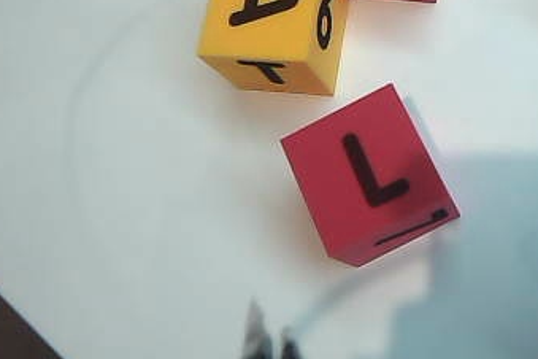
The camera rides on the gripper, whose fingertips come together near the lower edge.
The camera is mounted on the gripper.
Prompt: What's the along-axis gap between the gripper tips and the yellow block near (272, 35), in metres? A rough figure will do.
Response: That'd be 0.20 metres.

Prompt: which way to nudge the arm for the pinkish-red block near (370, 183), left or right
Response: I'd say right.

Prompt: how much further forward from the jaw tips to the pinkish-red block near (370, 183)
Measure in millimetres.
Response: 149 millimetres from the fingertips.

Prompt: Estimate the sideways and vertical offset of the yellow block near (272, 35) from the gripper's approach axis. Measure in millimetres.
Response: The gripper should go 25 millimetres left and 62 millimetres down.

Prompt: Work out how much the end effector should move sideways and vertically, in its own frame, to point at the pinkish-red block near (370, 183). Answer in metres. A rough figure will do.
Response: Move 0.02 metres right and 0.09 metres down.

